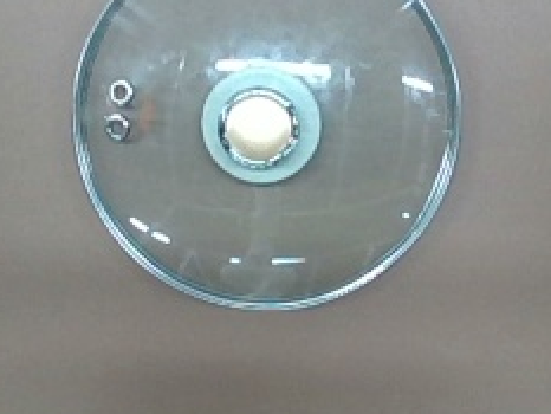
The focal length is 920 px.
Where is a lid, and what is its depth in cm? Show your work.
Position in the image: (266, 83)
Endpoints: (76, 117), (457, 117)
Span in pixels = 457 − 76 = 381 px
Physical span ≈ 23.6 cm
Depth = focal length × physical span / span in pixels = 920 × 23.6 / 381 = 57.0 cm
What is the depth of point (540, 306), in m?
0.58
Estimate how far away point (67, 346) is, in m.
0.59
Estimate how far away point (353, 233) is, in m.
0.58
